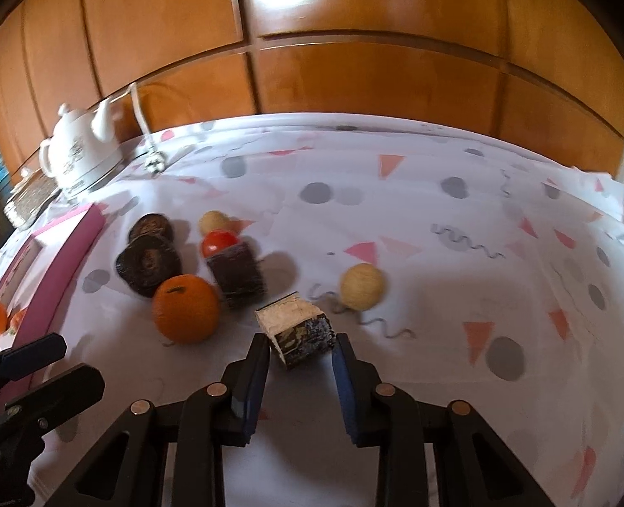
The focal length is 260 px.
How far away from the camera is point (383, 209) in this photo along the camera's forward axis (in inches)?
8.55

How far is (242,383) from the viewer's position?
0.078 meters

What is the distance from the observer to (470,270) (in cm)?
16.4

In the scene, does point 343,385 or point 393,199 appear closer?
point 343,385

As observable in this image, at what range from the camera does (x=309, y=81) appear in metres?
0.329

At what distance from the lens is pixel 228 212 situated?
223 mm

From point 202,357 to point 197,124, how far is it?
38.8 cm

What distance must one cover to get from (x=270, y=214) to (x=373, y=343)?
0.454 feet

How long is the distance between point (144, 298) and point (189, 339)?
0.066m

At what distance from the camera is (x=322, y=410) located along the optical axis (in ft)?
0.349

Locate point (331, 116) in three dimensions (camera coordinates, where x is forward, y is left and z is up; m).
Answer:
(0.347, -0.031, 0.205)

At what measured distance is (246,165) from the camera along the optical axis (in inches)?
10.24

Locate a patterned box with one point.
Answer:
(29,197)

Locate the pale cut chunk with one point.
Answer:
[299, 335]

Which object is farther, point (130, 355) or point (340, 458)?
point (130, 355)

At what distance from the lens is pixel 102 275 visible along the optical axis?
17.0 centimetres

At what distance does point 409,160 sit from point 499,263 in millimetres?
127

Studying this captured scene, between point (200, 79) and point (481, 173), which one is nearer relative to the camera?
point (481, 173)

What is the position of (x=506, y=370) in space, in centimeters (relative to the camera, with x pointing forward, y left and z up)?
(10.7, -11.5, -6.5)
